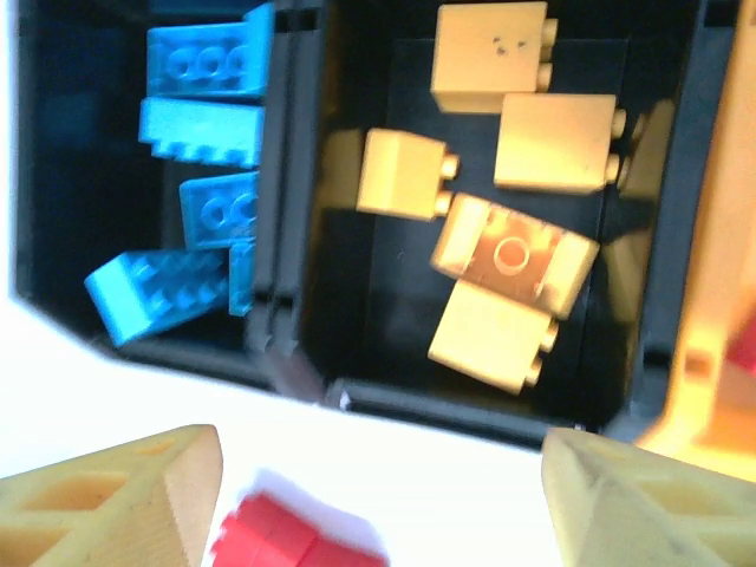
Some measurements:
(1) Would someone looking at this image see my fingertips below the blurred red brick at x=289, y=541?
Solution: No
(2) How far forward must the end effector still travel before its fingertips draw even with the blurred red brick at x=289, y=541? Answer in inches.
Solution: 3.1 in
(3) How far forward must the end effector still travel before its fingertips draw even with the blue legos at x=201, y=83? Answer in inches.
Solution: 6.5 in
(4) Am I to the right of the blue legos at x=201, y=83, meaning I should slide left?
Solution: Yes
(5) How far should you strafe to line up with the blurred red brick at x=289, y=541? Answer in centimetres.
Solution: Left: 4.5 cm
